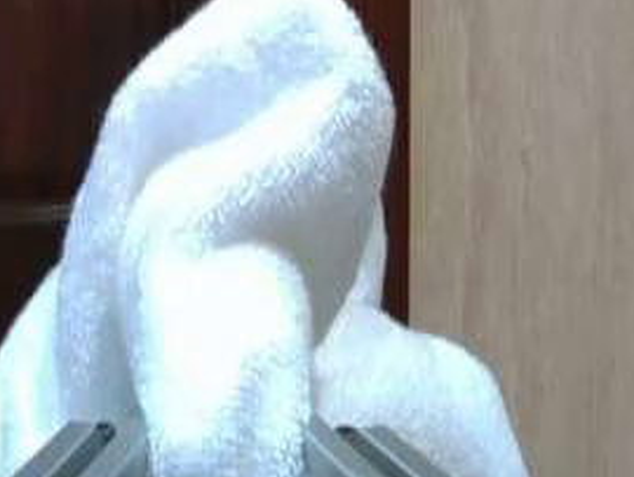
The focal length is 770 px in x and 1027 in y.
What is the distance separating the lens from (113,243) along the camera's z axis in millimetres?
182

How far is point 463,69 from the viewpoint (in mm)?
803

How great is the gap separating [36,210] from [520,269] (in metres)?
0.501

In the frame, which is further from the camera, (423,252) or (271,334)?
(423,252)

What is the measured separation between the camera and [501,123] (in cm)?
82.3

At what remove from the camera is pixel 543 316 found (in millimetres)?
859

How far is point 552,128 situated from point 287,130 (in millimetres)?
714

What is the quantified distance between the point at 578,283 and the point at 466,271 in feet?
0.443

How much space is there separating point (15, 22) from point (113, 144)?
0.595 m

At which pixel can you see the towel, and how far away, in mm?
[233, 264], 173 mm

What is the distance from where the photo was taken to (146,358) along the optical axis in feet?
0.540

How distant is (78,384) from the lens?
7.18 inches

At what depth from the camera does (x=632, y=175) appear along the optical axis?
89.1 centimetres

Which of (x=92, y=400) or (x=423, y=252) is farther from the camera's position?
(x=423, y=252)

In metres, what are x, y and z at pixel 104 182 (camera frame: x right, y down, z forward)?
(-0.053, -0.011, 0.186)

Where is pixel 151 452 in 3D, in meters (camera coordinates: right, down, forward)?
(-0.033, 0.033, 0.154)

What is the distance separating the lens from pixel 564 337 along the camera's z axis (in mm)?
871
